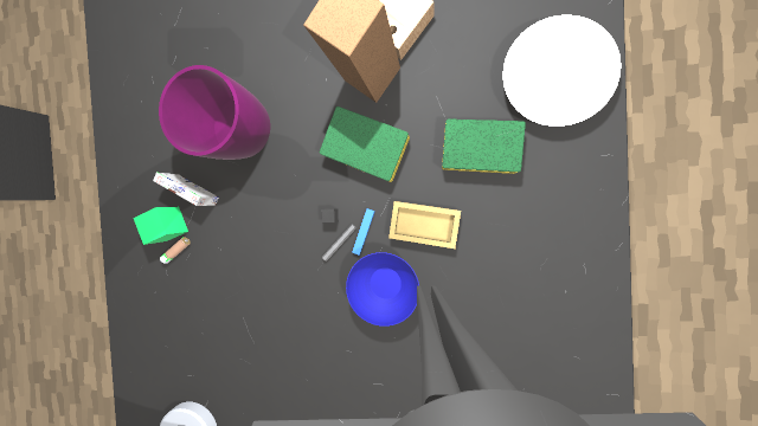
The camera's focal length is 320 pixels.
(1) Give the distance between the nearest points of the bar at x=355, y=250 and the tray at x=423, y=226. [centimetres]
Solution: Roughly 2.7 cm.
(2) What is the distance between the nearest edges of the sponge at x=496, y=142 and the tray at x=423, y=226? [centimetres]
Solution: Roughly 5.1 cm.
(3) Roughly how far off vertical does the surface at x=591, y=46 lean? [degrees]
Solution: Roughly 51°.
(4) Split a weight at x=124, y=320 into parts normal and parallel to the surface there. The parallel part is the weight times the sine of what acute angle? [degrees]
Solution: Roughly 0°.
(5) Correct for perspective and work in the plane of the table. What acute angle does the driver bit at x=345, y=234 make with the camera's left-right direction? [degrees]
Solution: Roughly 48°.
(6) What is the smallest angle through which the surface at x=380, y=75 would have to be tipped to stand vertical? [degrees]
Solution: Roughly 0°.
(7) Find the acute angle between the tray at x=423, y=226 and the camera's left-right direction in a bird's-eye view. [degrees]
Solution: Roughly 8°.
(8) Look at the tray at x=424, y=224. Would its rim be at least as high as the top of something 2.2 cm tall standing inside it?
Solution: No.
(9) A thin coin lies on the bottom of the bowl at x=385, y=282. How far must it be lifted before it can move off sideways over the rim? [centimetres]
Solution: Roughly 3.1 cm.
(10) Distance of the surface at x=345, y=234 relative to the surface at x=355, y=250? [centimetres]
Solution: Roughly 2.6 cm.
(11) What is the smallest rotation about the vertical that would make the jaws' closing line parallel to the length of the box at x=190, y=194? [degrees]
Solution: Roughly 28°.
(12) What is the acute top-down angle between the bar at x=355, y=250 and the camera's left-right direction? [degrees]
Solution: Roughly 71°.
